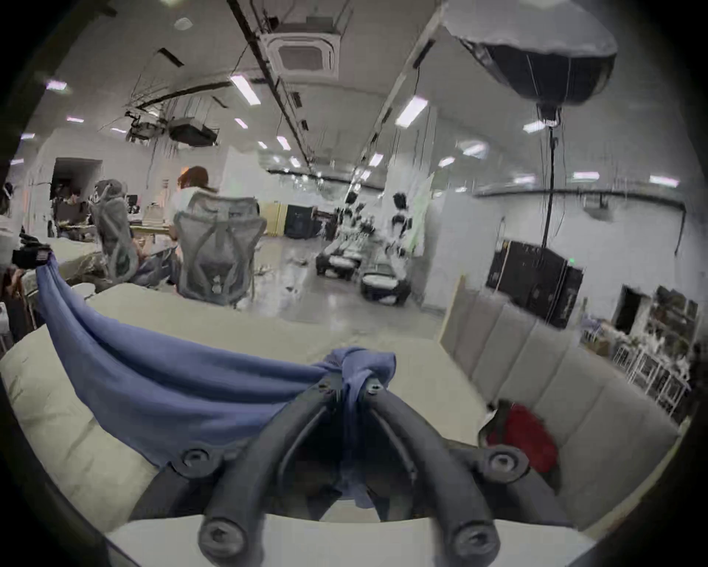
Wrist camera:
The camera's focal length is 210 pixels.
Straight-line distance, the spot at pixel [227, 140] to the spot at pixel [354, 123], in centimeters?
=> 449.8 centimeters.
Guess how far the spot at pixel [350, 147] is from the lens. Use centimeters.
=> 692.6 centimeters.
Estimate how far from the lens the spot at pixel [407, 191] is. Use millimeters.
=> 5280 millimeters.
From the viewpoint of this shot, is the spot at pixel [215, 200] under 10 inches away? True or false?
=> False.
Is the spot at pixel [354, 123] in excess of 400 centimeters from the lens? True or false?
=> True.
